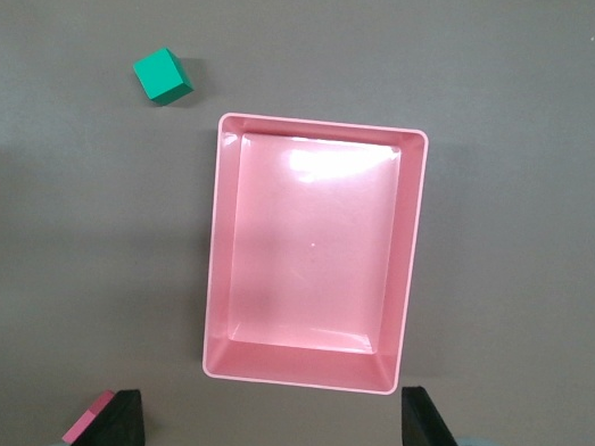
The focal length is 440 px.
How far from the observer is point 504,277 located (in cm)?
61.1

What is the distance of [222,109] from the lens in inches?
23.70

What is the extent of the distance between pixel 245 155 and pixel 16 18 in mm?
357

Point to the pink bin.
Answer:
[413, 255]

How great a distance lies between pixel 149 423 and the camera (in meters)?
0.661

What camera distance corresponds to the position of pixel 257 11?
58.5 centimetres

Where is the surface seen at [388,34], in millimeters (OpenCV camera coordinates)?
(120, -247, 581)

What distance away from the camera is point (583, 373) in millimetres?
623

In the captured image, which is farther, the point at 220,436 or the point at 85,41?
the point at 220,436

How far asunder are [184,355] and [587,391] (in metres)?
0.592

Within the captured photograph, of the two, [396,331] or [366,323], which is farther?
[366,323]

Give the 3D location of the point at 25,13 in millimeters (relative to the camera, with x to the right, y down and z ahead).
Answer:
(-366, -282, 598)

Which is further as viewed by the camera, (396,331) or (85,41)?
(85,41)

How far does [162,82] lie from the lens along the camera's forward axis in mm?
555

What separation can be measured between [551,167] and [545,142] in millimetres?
35

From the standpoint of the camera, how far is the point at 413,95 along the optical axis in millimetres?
589

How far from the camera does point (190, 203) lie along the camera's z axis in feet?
2.031

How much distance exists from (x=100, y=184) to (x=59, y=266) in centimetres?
13.7
